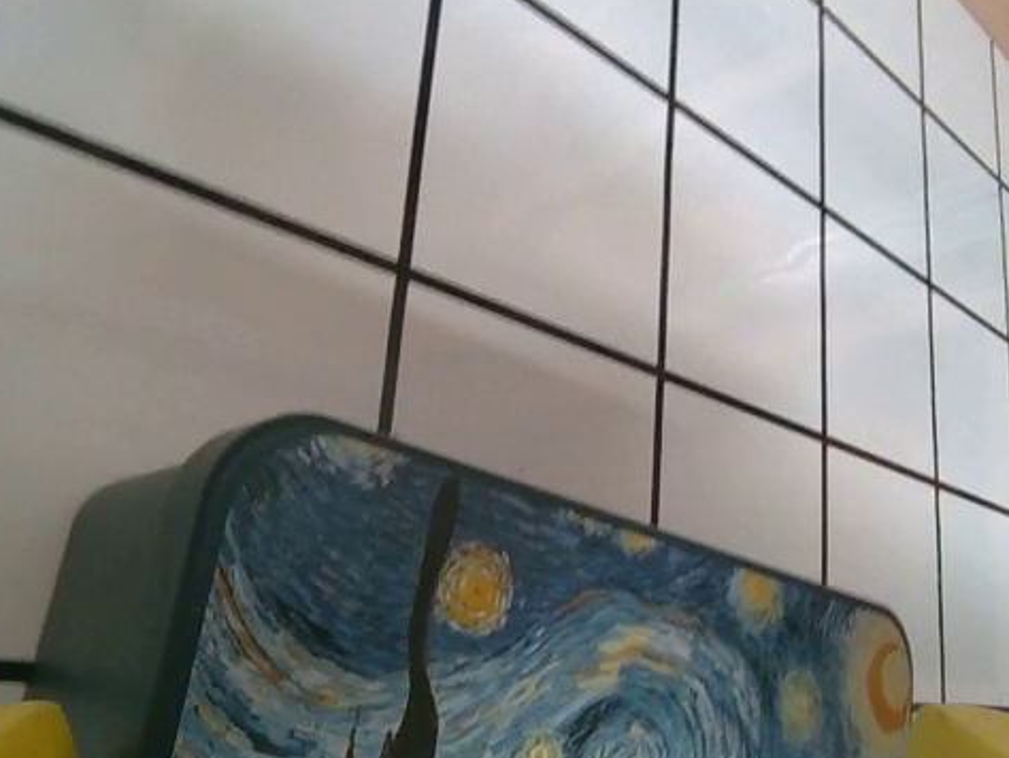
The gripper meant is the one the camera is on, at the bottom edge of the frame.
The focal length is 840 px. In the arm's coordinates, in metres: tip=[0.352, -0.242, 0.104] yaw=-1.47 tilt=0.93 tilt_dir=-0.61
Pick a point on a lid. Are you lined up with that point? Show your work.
Lid: pixel (546, 731)
Going straight down, the gripper lands at: (396, 726)
Error right in the image ≈ 0.026 m
Error up in the image ≈ -0.003 m
Image right, in the arm's axes = (cos(yaw), sin(yaw)) = (cos(-1.47), sin(-1.47)) = (0.101, -0.995)
Image up, in the arm's axes = (-sin(yaw), cos(yaw)) = (0.995, 0.101)
Move = error right × image right + error up × image up = 0.026 × (0.101, -0.995) + (-0.003) × (0.995, 0.101) = (0.000, -0.026) m
New position = tip + move = (0.352, -0.242) + (0.000, -0.026) = (0.352, -0.268) m
Distance to move = √(0.000² + (-0.026)²) = 0.026 m
Lined up (within 0.02 m)? 0.026 ≥ 0.02, so no
